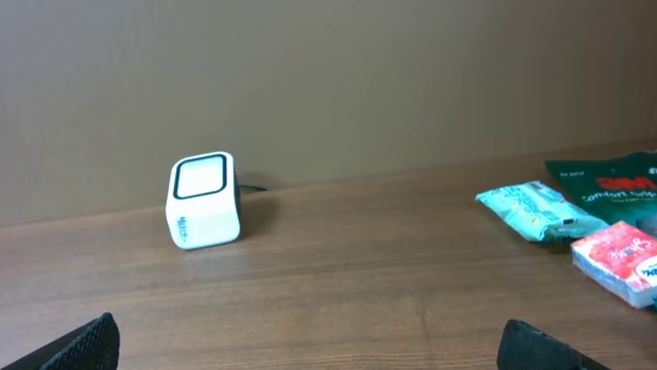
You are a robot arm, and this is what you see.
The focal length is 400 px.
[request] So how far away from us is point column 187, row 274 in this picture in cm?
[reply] 46 cm
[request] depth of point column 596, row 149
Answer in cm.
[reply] 60 cm
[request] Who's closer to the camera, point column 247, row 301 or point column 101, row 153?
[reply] point column 247, row 301
